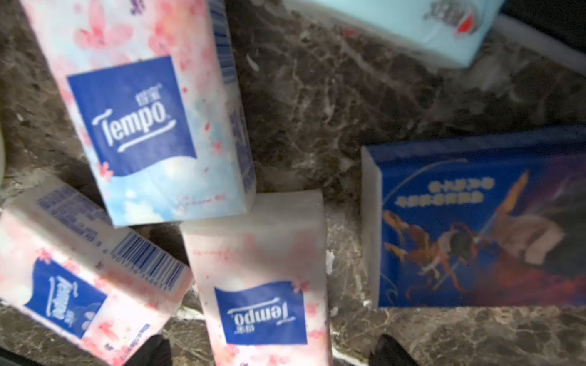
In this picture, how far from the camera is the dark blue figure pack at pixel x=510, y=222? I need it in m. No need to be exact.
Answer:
0.09
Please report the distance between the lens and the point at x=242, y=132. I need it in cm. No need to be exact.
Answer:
10
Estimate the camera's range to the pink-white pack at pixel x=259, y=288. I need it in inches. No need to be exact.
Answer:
4
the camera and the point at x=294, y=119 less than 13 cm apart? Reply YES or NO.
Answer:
YES.
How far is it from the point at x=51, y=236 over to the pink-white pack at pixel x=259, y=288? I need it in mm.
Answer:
83
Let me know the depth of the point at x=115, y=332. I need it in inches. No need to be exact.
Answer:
4
